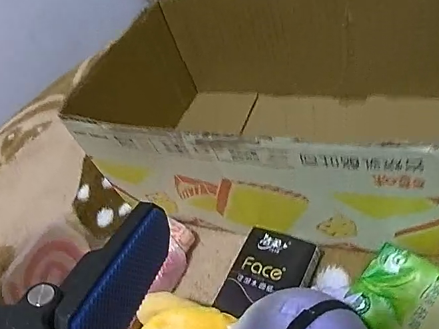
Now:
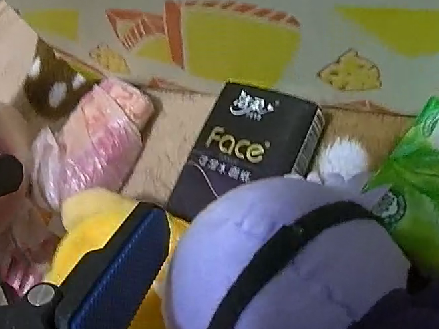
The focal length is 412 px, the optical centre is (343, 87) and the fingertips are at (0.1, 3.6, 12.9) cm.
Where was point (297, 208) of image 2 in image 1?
[311, 301]
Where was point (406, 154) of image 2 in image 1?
[370, 275]
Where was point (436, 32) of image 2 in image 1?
[388, 207]
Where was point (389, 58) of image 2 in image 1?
[361, 218]
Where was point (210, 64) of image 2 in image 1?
[243, 215]
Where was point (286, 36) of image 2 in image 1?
[299, 205]
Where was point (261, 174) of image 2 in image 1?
[280, 287]
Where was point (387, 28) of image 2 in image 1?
[360, 204]
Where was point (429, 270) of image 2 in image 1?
out of view
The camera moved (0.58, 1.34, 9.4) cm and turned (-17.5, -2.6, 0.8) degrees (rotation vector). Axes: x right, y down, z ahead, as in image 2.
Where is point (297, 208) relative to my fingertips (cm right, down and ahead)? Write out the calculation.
Match in image 1: (311, 301)
Lens distortion: too large to triangulate
Estimated depth ≈ 9.6 cm
Right of the camera = (x - centre x) * depth / focal length = (297 - 343) * 9.6 / 412 = -1.1 cm
Down from the camera = (y - centre y) * depth / focal length = (208 - 87) * 9.6 / 412 = 2.8 cm
From the fingertips = (right, down, depth) - fingertips = (-1.1, 2.8, 9.6) - (0.1, 3.6, 12.9) = (-1.2, -0.8, -3.3) cm
Between the fingers? maybe
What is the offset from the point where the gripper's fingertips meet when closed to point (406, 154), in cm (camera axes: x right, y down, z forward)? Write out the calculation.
Match in image 1: (370, 275)
Lens distortion: too large to triangulate
Estimated depth ≈ 13.3 cm
Right of the camera = (x - centre x) * depth / focal length = (406 - 343) * 13.3 / 412 = 2.0 cm
Down from the camera = (y - centre y) * depth / focal length = (154 - 87) * 13.3 / 412 = 2.2 cm
From the fingertips = (right, down, depth) - fingertips = (2.0, 2.2, 13.3) - (0.1, 3.6, 12.9) = (1.9, -1.4, 0.4) cm
Between the fingers? maybe
